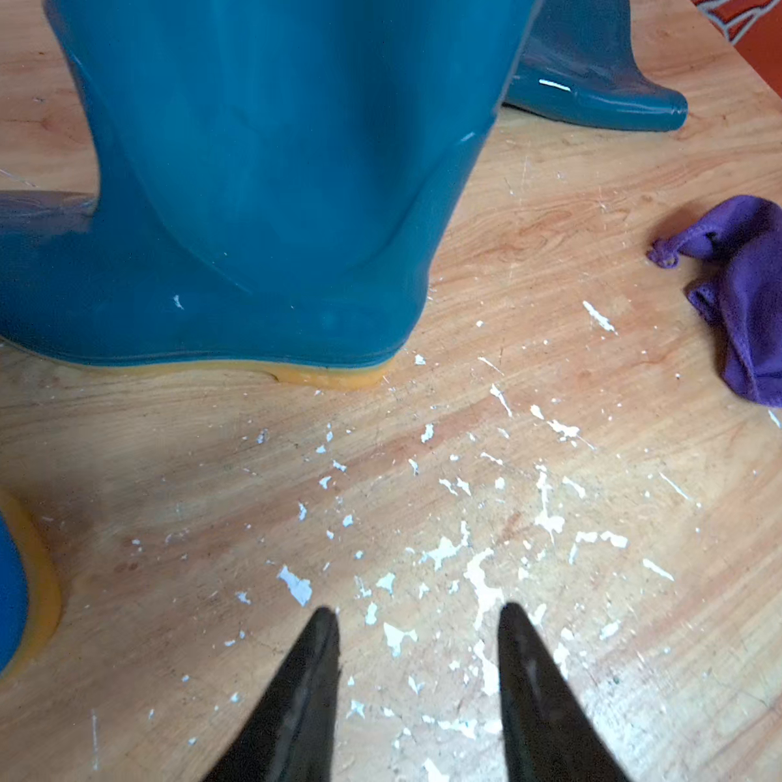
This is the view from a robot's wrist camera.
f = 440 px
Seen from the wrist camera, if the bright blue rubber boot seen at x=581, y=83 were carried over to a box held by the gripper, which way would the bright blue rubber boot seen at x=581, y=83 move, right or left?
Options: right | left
left
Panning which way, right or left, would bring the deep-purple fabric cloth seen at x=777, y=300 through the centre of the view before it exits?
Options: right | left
right
